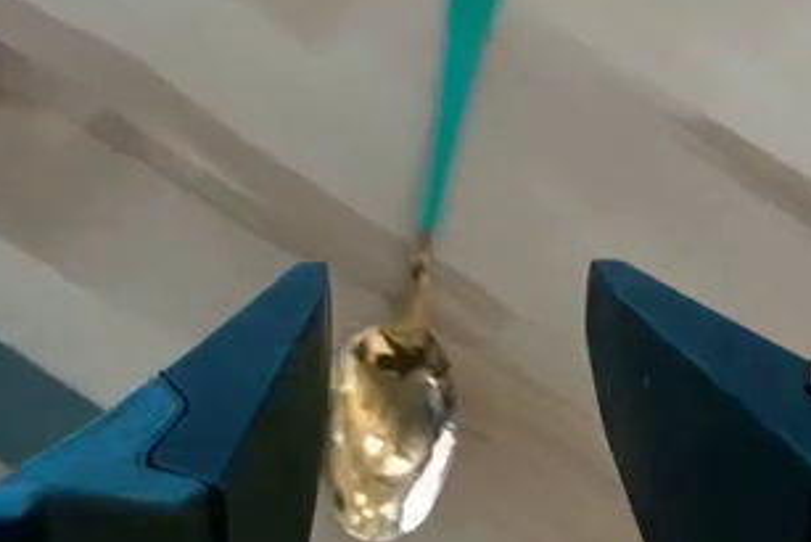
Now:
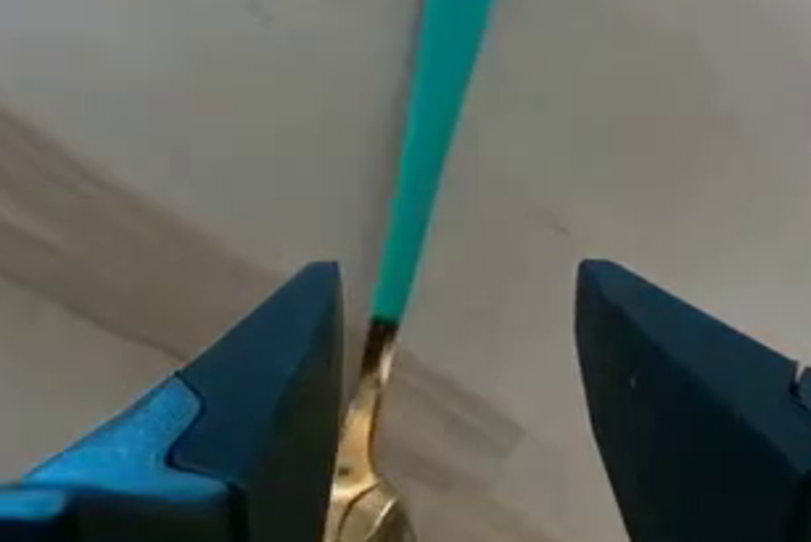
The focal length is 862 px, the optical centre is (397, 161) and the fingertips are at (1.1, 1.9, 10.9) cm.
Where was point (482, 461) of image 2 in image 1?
[487, 328]
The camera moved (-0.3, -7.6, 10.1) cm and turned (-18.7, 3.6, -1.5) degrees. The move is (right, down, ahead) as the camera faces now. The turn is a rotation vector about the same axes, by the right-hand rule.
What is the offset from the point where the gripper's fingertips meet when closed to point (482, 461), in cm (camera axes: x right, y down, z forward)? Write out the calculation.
In image 1: (487, 328)
Lens distortion: small
With the camera's turn undone = (487, 328) rotated by (18.7, -3.6, 1.5) degrees = (431, 45)
Disparity in y = 45 - 461 = -416 px
Pixels from centre = 45 - 161 = -116 px
Depth = (focal length * move down - pixels from centre * move ahead) / disparity = (862 * (-7.6) - (-116) * 10.1) / (-416) = (-6551.2 - (-1171.6)) / (-416) = -5379.6 / (-416) = 12.9 cm
Right of the camera = (x - centre x) * depth / focal length = (482 - 397) * 12.9 / 862 = 1.3 cm
Down from the camera = (y - centre y) * depth / focal length = (461 - 161) * 12.9 / 862 = 4.5 cm
Offset = (right, down, depth) - fingertips = (1.3, 4.5, 12.9) - (1.1, 1.9, 10.9) = (0.2, 2.6, 2.0) cm
Is that point where the fingertips would close? no
